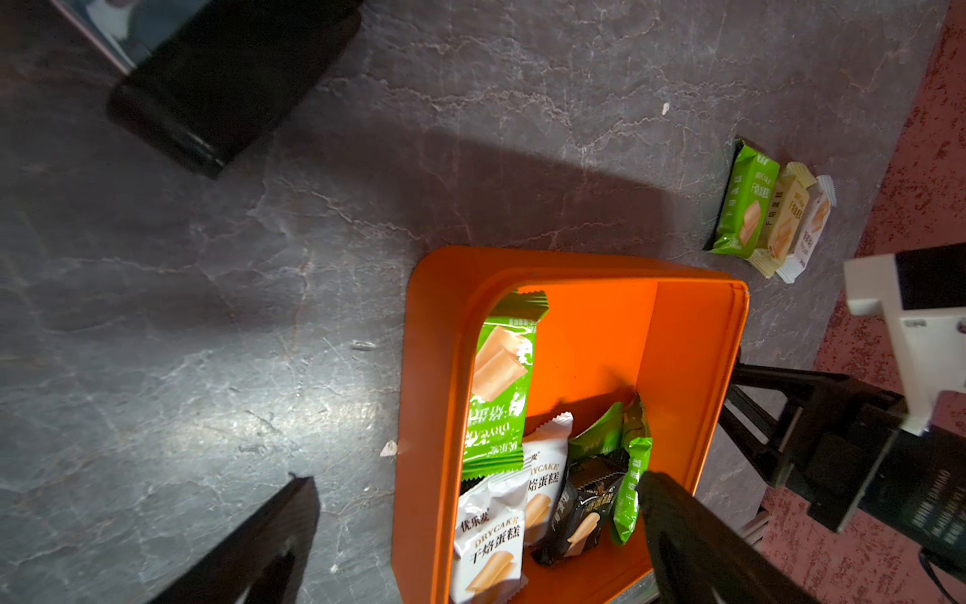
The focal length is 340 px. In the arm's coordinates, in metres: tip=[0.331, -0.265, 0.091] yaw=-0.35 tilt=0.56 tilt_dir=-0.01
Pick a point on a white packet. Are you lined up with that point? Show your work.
White packet: at (491, 527)
Where the gripper would land: (438, 432)
Offset right in the image ~ 0.033 m
Offset up in the image ~ -0.075 m
Image right, in the arm's axes = (cos(yaw), sin(yaw)) = (cos(-0.35), sin(-0.35)) = (0.939, -0.343)
Image up, in the arm's axes = (-sin(yaw), cos(yaw)) = (0.343, 0.939)
Move = offset right * image right + offset up * image up = 0.033 * (0.939, -0.343) + (-0.075) * (0.343, 0.939) = (0.005, -0.082) m
Target = tip + move = (0.331, -0.265) + (0.005, -0.082) = (0.336, -0.347) m
Distance to move = sqrt(0.005**2 + (-0.082)**2) = 0.082 m
Lined up (within 0.02 m)? 0.082 >= 0.02, so no
